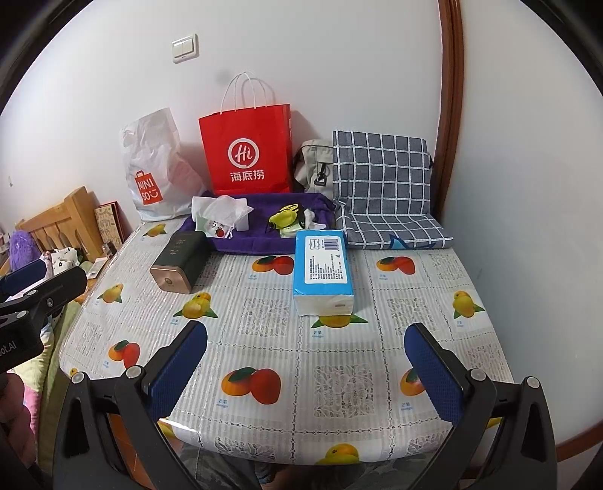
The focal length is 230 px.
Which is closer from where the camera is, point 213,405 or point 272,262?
point 213,405

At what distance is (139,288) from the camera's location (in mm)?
411

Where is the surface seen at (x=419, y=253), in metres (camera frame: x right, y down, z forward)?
(0.252, -0.005, 0.473)

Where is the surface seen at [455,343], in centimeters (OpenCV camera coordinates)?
(24.3, 14.2, 30.2)

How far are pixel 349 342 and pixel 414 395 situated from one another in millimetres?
128

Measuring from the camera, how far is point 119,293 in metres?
0.40

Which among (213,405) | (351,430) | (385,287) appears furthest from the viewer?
(385,287)

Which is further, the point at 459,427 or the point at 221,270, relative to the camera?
the point at 221,270

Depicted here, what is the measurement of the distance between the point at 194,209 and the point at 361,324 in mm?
442

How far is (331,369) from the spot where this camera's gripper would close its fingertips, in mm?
207

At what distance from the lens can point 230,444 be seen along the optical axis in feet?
0.69

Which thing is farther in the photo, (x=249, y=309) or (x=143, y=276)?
(x=143, y=276)

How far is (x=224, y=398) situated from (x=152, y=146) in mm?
585

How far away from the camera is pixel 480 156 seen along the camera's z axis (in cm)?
46.3

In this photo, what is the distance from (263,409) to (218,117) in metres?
0.63

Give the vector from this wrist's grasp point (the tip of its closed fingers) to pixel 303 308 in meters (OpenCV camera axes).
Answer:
(-0.004, 0.044, 0.222)

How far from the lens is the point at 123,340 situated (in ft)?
1.02

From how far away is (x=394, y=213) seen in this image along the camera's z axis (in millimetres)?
571

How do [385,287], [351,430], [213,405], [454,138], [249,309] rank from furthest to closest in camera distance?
[454,138], [385,287], [249,309], [213,405], [351,430]

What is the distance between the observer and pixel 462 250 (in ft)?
1.98

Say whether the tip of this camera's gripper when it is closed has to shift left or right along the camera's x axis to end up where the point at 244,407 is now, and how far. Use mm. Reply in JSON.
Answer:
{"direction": "left", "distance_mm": 81}

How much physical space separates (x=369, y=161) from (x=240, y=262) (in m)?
0.38

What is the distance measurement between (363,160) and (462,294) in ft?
1.24

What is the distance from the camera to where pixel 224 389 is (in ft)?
0.89

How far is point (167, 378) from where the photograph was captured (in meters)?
0.07

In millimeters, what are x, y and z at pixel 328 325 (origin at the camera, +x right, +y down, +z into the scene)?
(35, 107, 352)

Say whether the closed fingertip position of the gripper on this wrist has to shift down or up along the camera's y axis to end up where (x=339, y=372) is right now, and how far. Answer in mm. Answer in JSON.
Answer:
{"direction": "down", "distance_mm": 123}
